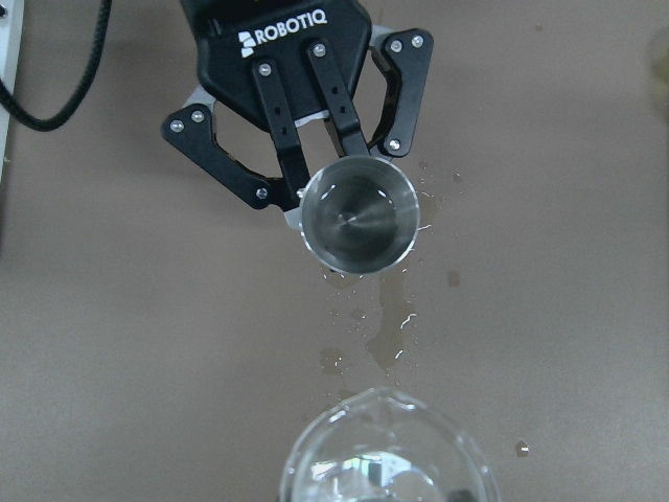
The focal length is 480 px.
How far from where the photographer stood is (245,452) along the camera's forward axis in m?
0.38

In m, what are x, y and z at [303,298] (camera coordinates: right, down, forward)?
(-0.026, 0.040, 0.395)

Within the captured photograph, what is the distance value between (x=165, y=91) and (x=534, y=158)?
0.32 metres

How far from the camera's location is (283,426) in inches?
15.11

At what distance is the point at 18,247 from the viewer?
390 millimetres

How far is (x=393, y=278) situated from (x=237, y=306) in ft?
0.42

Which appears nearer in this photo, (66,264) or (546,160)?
(66,264)

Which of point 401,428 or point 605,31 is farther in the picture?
point 605,31

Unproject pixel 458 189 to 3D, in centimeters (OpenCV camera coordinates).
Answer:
(10.4, -5.1, 41.0)

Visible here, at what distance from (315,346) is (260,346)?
0.04m

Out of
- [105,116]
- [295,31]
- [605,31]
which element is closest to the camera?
[295,31]

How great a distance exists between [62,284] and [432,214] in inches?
12.09

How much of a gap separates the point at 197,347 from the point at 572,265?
0.32 m

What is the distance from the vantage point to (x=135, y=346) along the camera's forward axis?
38.6cm

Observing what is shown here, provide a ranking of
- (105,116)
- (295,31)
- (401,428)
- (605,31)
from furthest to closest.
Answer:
1. (605,31)
2. (105,116)
3. (401,428)
4. (295,31)

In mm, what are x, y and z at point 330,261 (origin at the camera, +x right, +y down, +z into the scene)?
(-2, 5, 181)

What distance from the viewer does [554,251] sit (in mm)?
408

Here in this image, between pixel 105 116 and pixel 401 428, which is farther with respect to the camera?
pixel 105 116

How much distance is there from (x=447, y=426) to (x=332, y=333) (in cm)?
11.8

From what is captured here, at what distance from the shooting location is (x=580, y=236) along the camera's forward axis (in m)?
0.41

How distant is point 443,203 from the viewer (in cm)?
40.8

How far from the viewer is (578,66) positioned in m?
0.43

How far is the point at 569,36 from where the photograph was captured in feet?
1.41
